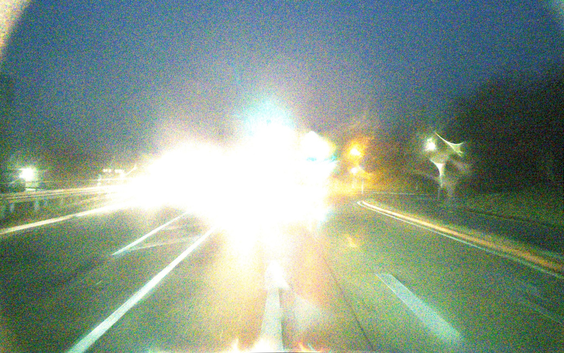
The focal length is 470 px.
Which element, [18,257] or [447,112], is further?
[447,112]

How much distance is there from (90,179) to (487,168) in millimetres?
51469

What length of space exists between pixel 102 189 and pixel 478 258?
1693 cm

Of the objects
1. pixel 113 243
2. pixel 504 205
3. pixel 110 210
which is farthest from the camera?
pixel 504 205

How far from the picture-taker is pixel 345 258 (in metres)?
8.93

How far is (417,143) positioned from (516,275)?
27983mm

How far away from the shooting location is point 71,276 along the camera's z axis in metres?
7.00

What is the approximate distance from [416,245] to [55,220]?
1027 cm

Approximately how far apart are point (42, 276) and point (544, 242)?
1011cm

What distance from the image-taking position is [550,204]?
62.6 feet

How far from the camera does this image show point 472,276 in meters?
7.39

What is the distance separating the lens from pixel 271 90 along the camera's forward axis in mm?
43399

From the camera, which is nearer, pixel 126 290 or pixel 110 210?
pixel 126 290

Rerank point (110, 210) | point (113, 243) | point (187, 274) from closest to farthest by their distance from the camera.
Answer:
point (187, 274) < point (113, 243) < point (110, 210)

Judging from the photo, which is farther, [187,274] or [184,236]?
[184,236]

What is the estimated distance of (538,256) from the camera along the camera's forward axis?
9032mm

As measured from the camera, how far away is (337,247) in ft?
33.7

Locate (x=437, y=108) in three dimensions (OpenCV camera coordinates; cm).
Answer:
(1086, -443, 3415)

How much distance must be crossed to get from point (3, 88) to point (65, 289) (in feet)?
44.2

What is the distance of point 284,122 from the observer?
4386 cm

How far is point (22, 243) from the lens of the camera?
9897 mm

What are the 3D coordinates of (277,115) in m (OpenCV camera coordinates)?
(-0.88, -5.12, 43.73)

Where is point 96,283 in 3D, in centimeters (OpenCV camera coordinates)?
(-261, 143, 649)
